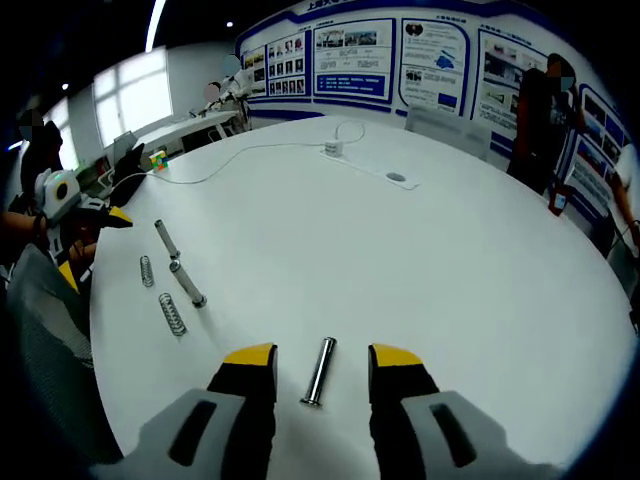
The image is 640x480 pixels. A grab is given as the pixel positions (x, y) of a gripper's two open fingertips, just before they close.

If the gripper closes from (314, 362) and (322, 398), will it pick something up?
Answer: No

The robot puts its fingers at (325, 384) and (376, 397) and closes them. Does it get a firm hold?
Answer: No

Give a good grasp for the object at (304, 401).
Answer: [[295, 366], [343, 384]]

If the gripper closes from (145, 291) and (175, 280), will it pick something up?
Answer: No

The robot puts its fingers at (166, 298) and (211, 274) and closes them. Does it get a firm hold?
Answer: Yes

